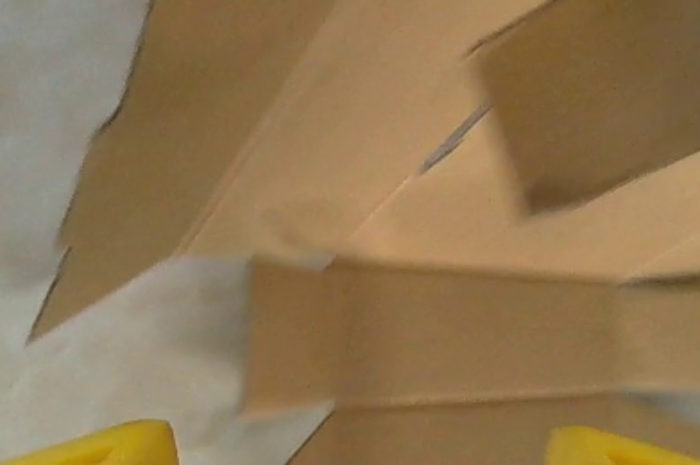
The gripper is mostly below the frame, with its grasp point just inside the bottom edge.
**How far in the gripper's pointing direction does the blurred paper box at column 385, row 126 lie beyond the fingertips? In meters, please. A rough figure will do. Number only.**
0.10

